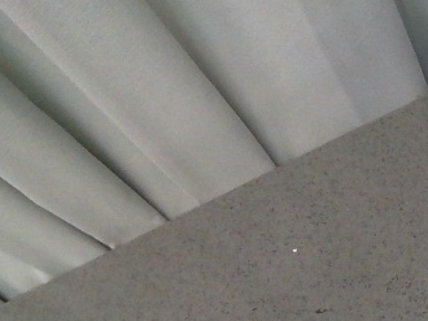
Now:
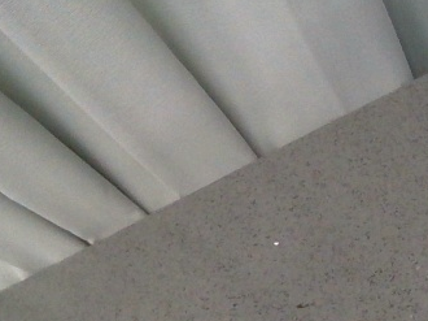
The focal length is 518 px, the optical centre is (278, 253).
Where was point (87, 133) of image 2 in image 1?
[111, 141]
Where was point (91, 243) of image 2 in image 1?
[112, 248]
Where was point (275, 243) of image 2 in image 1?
[294, 250]
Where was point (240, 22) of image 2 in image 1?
[262, 36]
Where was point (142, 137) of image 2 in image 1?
[164, 145]
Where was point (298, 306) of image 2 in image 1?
[317, 311]
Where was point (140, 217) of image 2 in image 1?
[160, 223]
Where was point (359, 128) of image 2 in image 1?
[376, 138]
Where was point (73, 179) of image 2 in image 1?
[97, 186]
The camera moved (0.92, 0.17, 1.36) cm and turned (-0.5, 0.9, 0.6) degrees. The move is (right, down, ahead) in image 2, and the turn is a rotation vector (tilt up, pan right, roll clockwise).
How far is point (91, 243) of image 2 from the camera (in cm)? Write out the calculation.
Match in image 1: (112, 248)
Lens distortion: small
Without the rotation = (112, 248) rotated by (0.5, -0.9, -0.6) degrees = (103, 245)
Shift in x = 103 − 91 = 12 px
Pixels from centre = 103 − 278 = -175 px
Depth = (focal length × move right − pixels from centre × move ahead) ÷ shift = (518 × 0.92 − (-175) × 1.36) ÷ 12 = (476.56 − (-238)) ÷ 12 = 714.56 ÷ 12 = 59.5 cm
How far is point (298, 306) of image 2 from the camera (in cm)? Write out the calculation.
Match in image 1: (317, 311)
Lens distortion: small
Without the rotation = (317, 311) rotated by (0.5, -0.9, -0.6) degrees = (309, 306)
Shift in x = 309 − 298 = 11 px
Pixels from centre = 309 − 278 = 31 px
Depth = (focal length × move right − pixels from centre × move ahead) ÷ shift = (518 × 0.92 − 31 × 1.36) ÷ 11 = (476.56 − 42.16) ÷ 11 = 434.4 ÷ 11 = 39.5 cm
